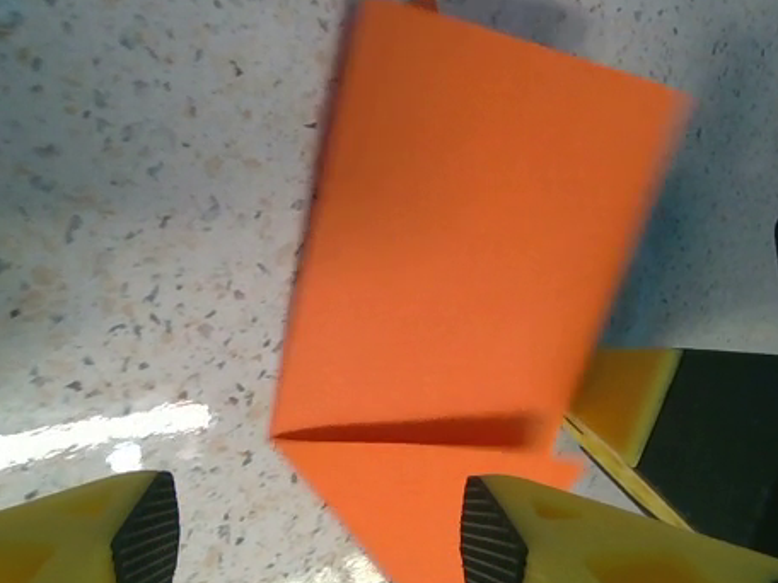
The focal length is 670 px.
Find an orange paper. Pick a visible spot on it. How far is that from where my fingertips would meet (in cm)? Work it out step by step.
Where the fingertips would meet: pixel (319, 503), depth ≈ 9.3 cm
Orange paper: pixel (493, 166), depth ≈ 16.3 cm
Forward = object depth - fingertip depth = 16.3 - 9.3 = 7.0 cm
Right of the fingertips ≈ 4.4 cm
Down from the fingertips ≈ -5.7 cm
Distance = √(forward² + right² + down²) = √(7.0² + 4.4² + (-5.7)²) = 10.0 cm
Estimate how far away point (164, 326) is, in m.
0.130
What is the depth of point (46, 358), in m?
0.117
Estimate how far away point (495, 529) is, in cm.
7.8
